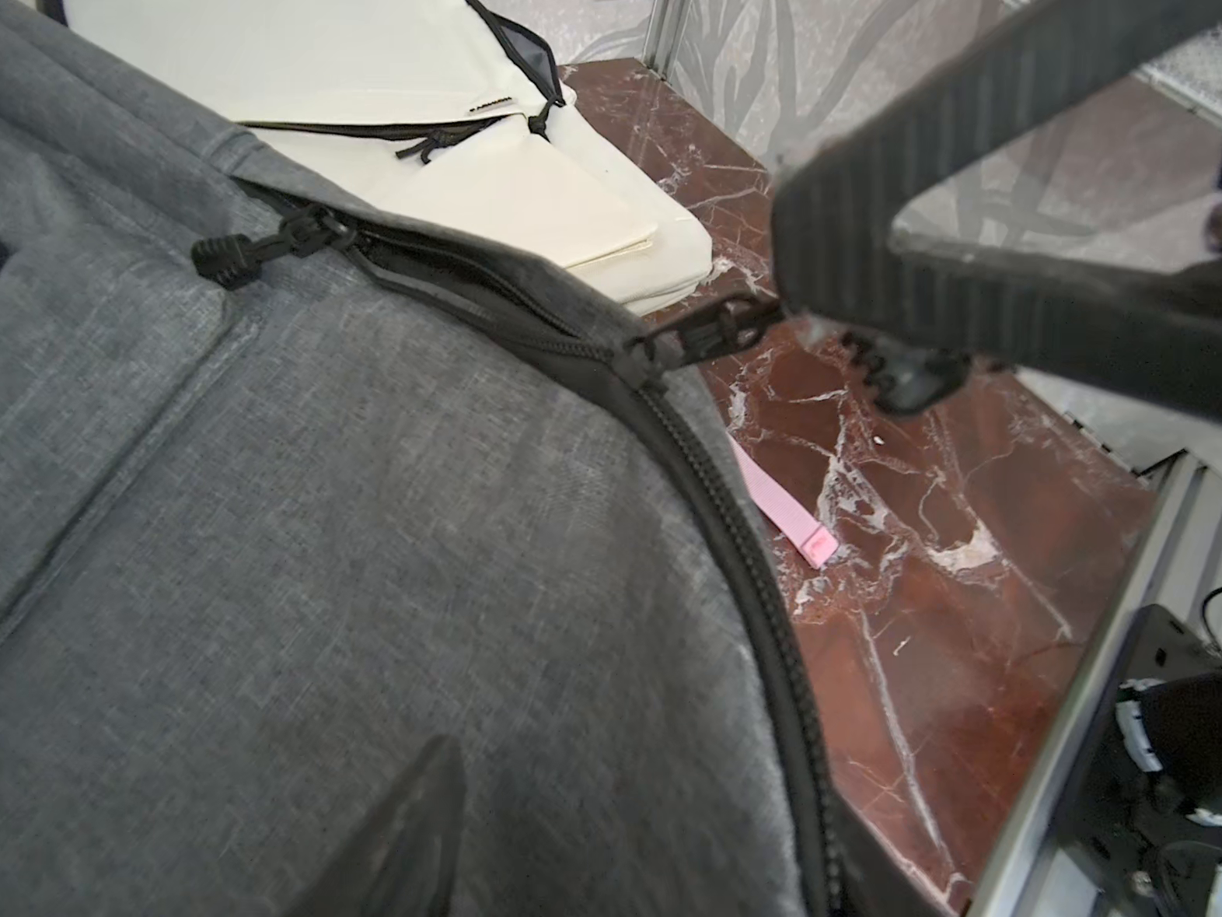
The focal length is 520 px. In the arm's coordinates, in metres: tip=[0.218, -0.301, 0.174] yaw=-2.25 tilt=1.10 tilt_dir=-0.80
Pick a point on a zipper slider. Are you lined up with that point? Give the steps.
Zipper slider: at (227, 257)
Spot straight below the gripper: (522, 820)
Gap right in the picture ≈ -0.112 m
Gap up in the picture ≈ 0.120 m
Picture right, in the arm's axes = (cos(yaw), sin(yaw)) = (cos(-2.25), sin(-2.25)) = (-0.628, -0.778)
Picture up, in the arm's axes = (-sin(yaw), cos(yaw)) = (0.778, -0.628)
Move = gap right × picture right + gap up × picture up = -0.112 × (-0.628, -0.778) + 0.120 × (0.778, -0.628) = (0.164, 0.012) m
Goal = tip + move = (0.218, -0.301) + (0.164, 0.012) = (0.382, -0.289) m
Distance to move = √(0.164² + 0.012²) = 0.164 m
Lined up (within 0.02 m)? 0.164 ≥ 0.02, so no
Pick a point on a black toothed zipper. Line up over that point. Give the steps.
Black toothed zipper: at (372, 241)
Spot straight below the gripper: (522, 820)
Gap right in the picture ≈ -0.072 m
Gap up in the picture ≈ 0.126 m
Picture right, in the arm's axes = (cos(yaw), sin(yaw)) = (cos(-2.25), sin(-2.25)) = (-0.628, -0.778)
Picture up, in the arm's axes = (-sin(yaw), cos(yaw)) = (0.778, -0.628)
Move = gap right × picture right + gap up × picture up = -0.072 × (-0.628, -0.778) + 0.126 × (0.778, -0.628) = (0.143, -0.023) m
Goal = tip + move = (0.218, -0.301) + (0.143, -0.023) = (0.361, -0.324) m
Distance to move = √(0.143² + (-0.023)²) = 0.145 m
Lined up to begin with (within 0.02 m)? 0.145 ≥ 0.02, so no
